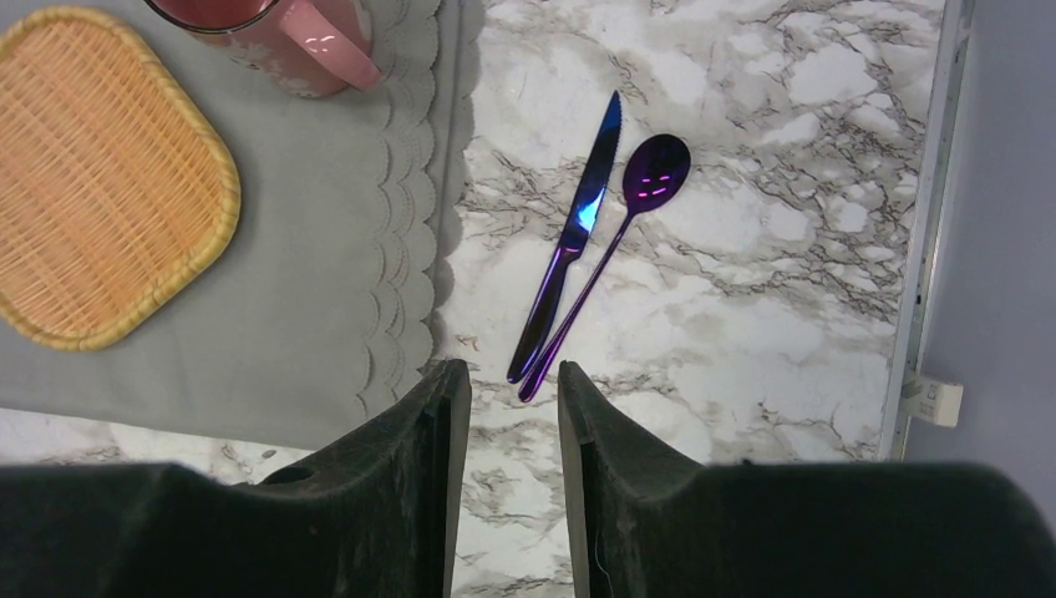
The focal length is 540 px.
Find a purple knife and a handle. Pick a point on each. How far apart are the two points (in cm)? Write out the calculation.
Purple knife: pixel (588, 198), depth ≈ 37.9 cm
Handle: pixel (548, 299), depth ≈ 38.8 cm
Offset in the image plane ≈ 7.6 cm
Depth offset = 38.8 − 37.9 = 0.9 cm
Total distance = √(offset in the image plane² + depth offset²) = √(7.6² + 0.9²) = 7.7 cm
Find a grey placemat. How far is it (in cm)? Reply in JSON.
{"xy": [284, 349], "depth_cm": 38.7}
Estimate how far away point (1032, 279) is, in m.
0.336
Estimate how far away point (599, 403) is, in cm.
10.7
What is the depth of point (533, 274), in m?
0.388
